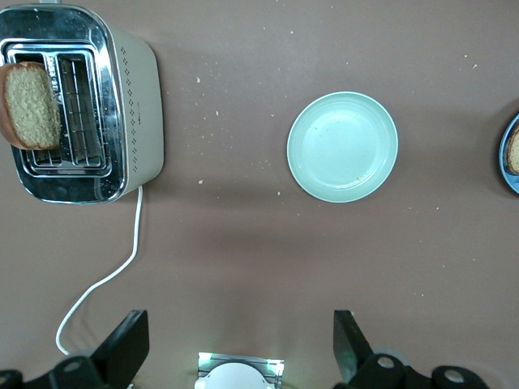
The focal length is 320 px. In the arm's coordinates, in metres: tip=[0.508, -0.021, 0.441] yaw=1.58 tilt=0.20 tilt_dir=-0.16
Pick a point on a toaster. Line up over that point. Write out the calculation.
Toaster: at (101, 69)
Going straight down, the gripper lands at: (264, 163)
Error right in the image ≈ -0.194 m
Error up in the image ≈ 0.153 m
Image right, in the arm's axes = (cos(yaw), sin(yaw)) = (cos(1.58), sin(1.58)) = (-0.009, 1.000)
Image up, in the arm's axes = (-sin(yaw), cos(yaw)) = (-1.000, -0.009)
Move = error right × image right + error up × image up = -0.194 × (-0.009, 1.000) + 0.153 × (-1.000, -0.009) = (-0.151, -0.195) m
New position = tip + move = (0.508, -0.021) + (-0.151, -0.195) = (0.357, -0.216) m
Length of the move = √((-0.151)² + (-0.195)²) = 0.247 m
Already lined up (within 0.02 m)? 0.247 ≥ 0.02, so no
